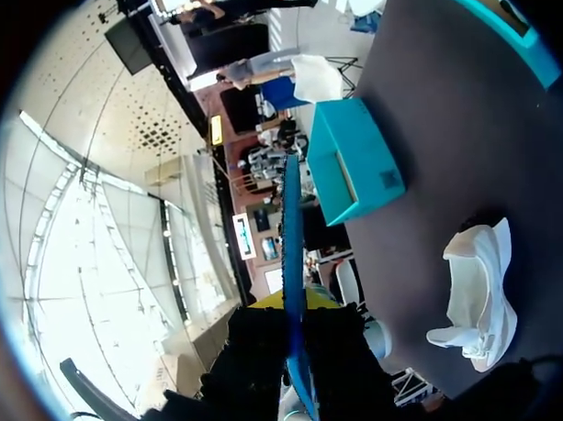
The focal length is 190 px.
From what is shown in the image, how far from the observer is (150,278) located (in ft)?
14.18

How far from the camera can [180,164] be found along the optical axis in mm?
6136

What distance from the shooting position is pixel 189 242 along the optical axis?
20.394 feet

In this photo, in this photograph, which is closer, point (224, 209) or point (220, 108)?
point (220, 108)

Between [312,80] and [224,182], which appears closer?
[312,80]

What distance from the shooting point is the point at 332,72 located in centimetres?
120.1

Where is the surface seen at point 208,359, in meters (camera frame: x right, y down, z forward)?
(-2.421, 4.638, 4.462)

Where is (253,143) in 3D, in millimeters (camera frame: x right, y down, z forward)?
(-1041, -2475, 6818)

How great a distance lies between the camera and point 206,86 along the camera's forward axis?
5.33 meters

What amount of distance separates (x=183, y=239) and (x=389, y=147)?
6.84 m

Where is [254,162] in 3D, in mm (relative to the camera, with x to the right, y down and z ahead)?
(-646, -1143, 4517)

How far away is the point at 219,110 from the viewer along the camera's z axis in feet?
20.15

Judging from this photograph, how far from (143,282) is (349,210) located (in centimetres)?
570.2

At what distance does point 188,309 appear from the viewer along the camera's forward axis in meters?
5.16

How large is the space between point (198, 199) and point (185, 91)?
4074 mm

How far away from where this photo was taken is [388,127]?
0.39 meters

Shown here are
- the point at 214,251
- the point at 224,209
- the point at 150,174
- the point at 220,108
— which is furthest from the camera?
the point at 224,209

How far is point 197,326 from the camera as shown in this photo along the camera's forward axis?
510.1 centimetres

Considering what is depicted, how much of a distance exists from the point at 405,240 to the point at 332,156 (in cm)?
49.3

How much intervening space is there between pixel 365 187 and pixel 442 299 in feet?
1.11

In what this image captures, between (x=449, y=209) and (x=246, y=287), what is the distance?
7.82 metres

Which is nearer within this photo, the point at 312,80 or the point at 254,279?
the point at 312,80

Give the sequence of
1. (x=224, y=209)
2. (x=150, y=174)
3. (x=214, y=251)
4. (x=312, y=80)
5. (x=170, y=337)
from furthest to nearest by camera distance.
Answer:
(x=224, y=209), (x=214, y=251), (x=150, y=174), (x=170, y=337), (x=312, y=80)
